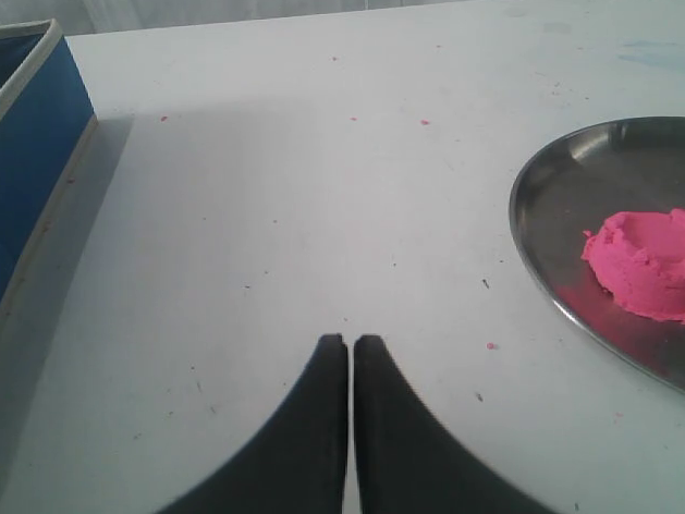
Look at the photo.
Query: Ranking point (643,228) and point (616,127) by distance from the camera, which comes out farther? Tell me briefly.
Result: It's point (616,127).
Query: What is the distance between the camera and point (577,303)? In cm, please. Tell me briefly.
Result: The depth is 29.9 cm.
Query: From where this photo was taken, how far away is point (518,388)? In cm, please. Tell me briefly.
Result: Around 26.6 cm.
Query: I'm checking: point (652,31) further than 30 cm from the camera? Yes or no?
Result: yes
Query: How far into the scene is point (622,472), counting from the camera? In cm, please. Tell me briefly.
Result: Estimated at 23.5 cm.
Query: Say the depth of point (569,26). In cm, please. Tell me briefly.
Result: 59.6 cm.
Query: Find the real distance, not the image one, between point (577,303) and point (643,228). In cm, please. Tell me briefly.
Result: I get 6.0 cm.
